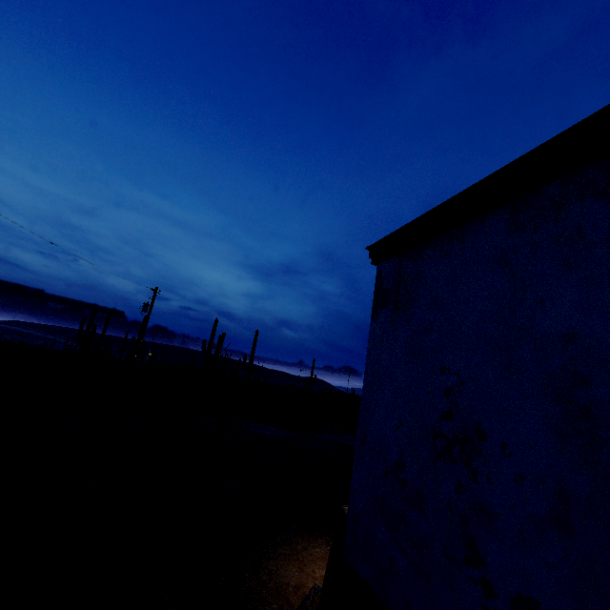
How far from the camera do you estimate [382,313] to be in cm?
347

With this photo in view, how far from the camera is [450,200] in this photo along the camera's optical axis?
2768mm

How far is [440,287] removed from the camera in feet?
8.97

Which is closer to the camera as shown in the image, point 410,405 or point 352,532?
point 410,405

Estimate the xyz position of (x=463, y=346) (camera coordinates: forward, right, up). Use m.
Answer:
(2.36, 1.23, -0.32)

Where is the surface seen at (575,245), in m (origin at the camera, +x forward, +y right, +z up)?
(1.81, 1.60, 0.35)

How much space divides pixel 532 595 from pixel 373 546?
1.43 meters

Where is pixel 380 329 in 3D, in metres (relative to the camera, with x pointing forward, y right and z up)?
(3.43, 0.85, -0.27)

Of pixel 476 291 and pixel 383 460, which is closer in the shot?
pixel 476 291

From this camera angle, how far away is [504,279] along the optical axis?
2178 millimetres

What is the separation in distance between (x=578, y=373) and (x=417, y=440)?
1.30 m

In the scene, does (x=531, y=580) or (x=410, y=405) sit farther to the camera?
(x=410, y=405)

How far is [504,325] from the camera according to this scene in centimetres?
209

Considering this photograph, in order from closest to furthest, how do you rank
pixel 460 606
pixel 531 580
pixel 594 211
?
pixel 531 580
pixel 594 211
pixel 460 606

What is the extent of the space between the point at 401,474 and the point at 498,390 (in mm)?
1164

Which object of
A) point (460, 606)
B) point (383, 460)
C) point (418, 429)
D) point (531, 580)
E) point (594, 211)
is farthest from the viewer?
point (383, 460)

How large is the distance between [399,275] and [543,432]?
194 cm

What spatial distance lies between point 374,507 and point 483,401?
1542mm

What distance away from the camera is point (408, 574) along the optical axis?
7.62 ft

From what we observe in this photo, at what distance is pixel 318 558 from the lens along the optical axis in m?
4.56

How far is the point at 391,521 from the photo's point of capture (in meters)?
2.61

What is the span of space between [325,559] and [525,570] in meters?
3.88

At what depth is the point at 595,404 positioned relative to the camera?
1549 millimetres
